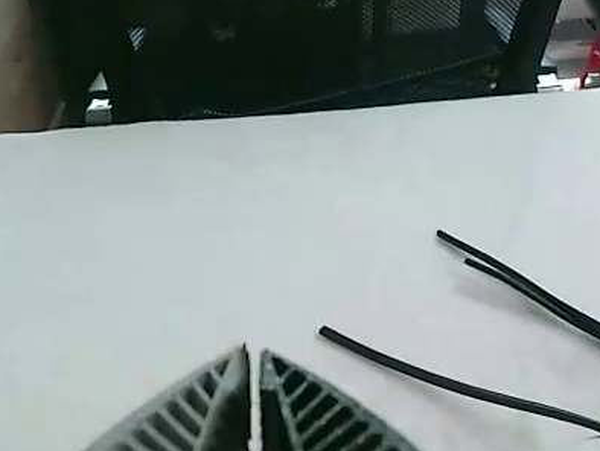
relative depth pixel (475,84) wrt pixel (201,252) (m): 0.353
relative depth pixel (191,96) wrt pixel (223,130) (m): 0.252
relative depth pixel (119,246) wrt pixel (427,322) (m): 0.059
depth of pixel (386,406) (m): 0.277
3D distance between pixel (475,84) and pixel (223,130) (m): 0.351
